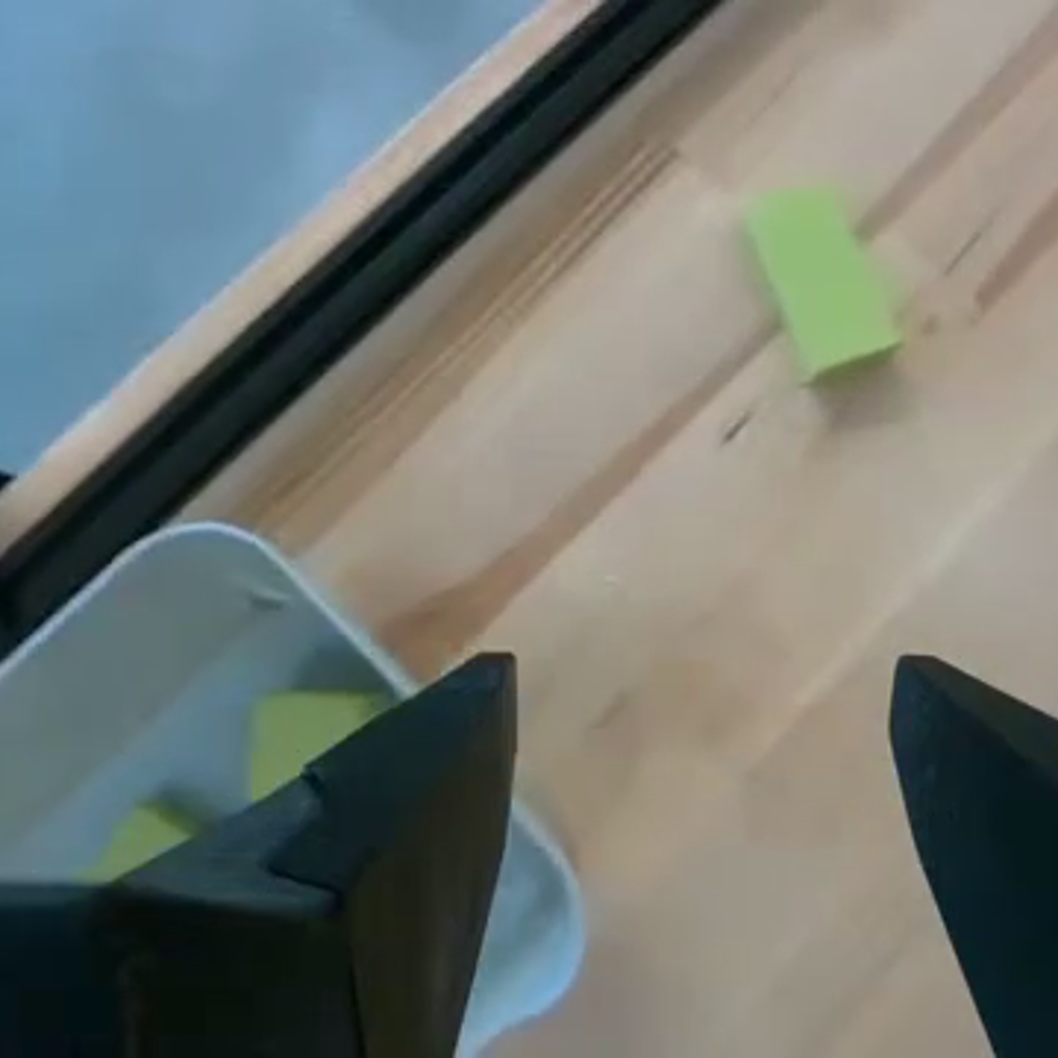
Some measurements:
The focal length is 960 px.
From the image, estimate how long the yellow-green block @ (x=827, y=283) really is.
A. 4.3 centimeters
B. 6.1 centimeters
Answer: B. 6.1 centimeters
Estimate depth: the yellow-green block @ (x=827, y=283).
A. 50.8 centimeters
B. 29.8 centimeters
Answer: B. 29.8 centimeters
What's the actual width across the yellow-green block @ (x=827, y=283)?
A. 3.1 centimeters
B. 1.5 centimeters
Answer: A. 3.1 centimeters
